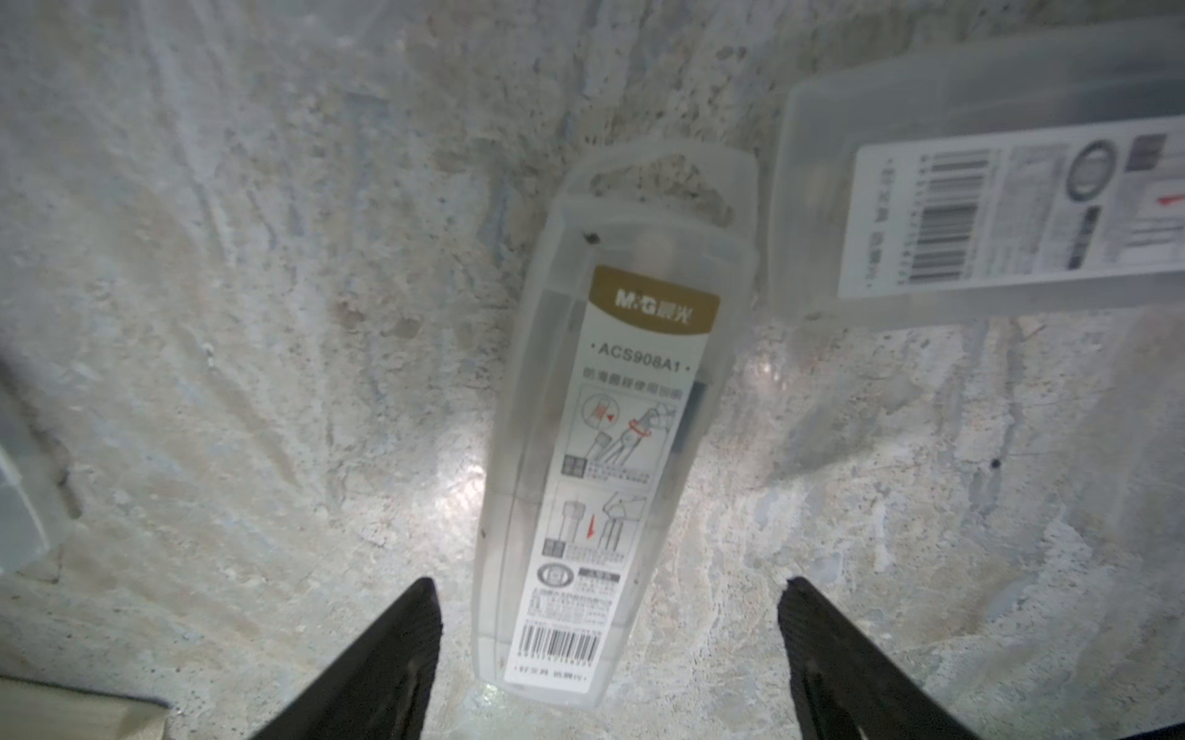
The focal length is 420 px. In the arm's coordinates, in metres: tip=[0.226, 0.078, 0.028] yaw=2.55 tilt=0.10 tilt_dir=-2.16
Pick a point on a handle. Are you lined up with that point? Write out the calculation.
Handle: at (726, 165)
Going straight down, the gripper lands at: (602, 581)
Gap right in the image ≈ 0.025 m
Gap up in the image ≈ 0.087 m
Image right, in the arm's axes = (cos(yaw), sin(yaw)) = (cos(2.55), sin(2.55)) = (-0.830, 0.558)
Image up, in the arm's axes = (-sin(yaw), cos(yaw)) = (-0.558, -0.830)
Move = gap right × image right + gap up × image up = 0.025 × (-0.830, 0.558) + 0.087 × (-0.558, -0.830) = (-0.069, -0.058) m
Goal = tip + move = (0.226, 0.078) + (-0.069, -0.058) = (0.157, 0.020) m
Length of the move = √((-0.069)² + (-0.058)²) = 0.090 m
Lined up (within 0.02 m)? 0.090 ≥ 0.02, so no
